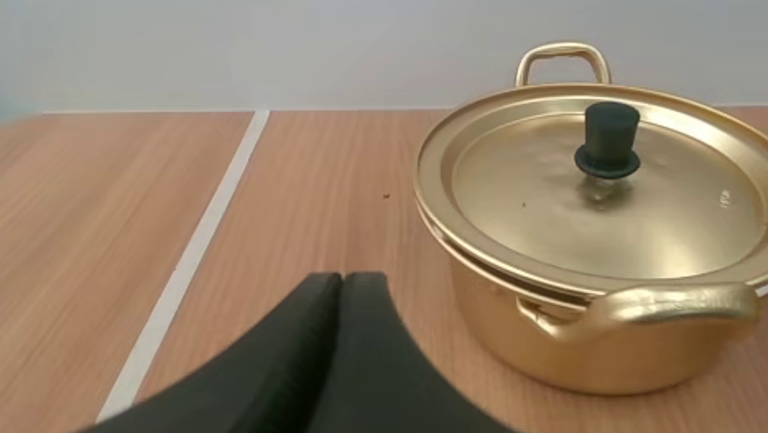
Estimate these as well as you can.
Measure the width of the gold pot from the image. Tell me briefly.
Answer: The real-world width of the gold pot is close to 16.7cm.
